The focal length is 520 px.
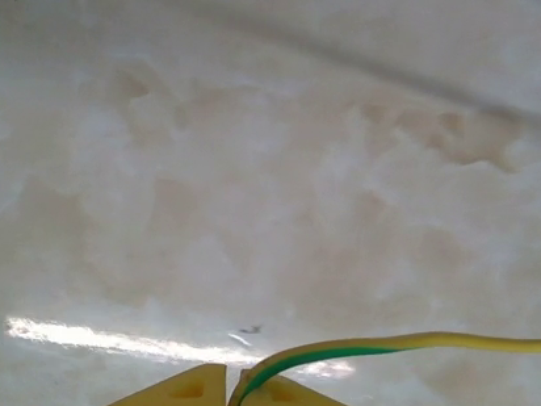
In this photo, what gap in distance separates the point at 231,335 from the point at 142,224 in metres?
0.061

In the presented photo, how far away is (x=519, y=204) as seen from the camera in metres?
0.244

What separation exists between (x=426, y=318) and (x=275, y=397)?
17.7cm

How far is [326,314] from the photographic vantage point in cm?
22.6

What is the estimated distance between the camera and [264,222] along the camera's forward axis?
8.23 inches

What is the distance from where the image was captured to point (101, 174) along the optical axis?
0.610 feet

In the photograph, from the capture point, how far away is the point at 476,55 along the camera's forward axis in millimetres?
221

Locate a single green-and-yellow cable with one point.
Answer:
(443, 340)

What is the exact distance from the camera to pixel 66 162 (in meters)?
0.181

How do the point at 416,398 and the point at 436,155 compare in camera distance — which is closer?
the point at 436,155

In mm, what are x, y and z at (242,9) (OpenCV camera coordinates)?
(-10, -71, 189)

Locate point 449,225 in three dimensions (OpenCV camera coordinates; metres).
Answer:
(0.079, 0.010, 0.235)

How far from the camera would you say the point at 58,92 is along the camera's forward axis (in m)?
0.176

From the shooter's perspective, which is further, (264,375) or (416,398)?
(416,398)

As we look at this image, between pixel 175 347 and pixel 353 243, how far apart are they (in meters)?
0.086

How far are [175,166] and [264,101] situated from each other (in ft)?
0.138

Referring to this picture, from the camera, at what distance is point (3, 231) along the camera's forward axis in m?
0.180

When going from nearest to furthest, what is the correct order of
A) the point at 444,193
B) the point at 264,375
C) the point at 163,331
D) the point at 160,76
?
1. the point at 264,375
2. the point at 160,76
3. the point at 163,331
4. the point at 444,193
